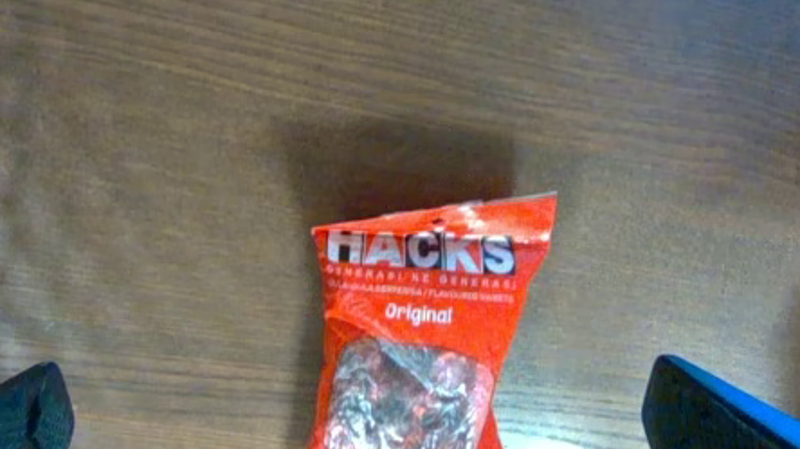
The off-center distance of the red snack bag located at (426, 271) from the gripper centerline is 3 centimeters right.
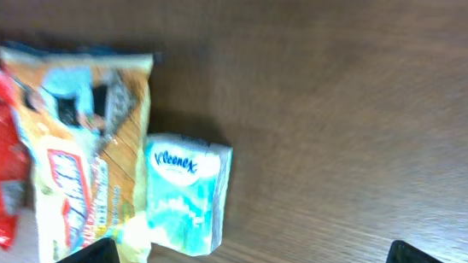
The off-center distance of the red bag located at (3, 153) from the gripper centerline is 22 centimeters left.
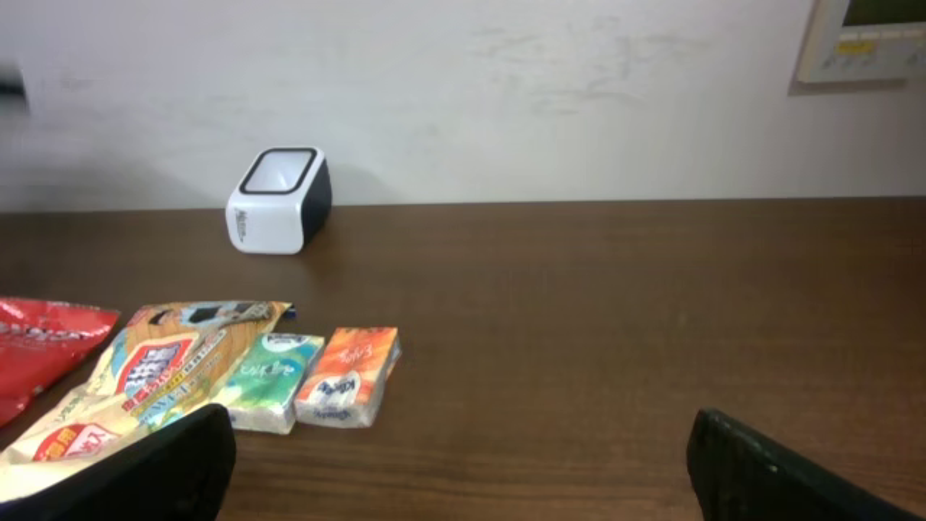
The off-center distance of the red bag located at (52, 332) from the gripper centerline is 32 centimeters left.
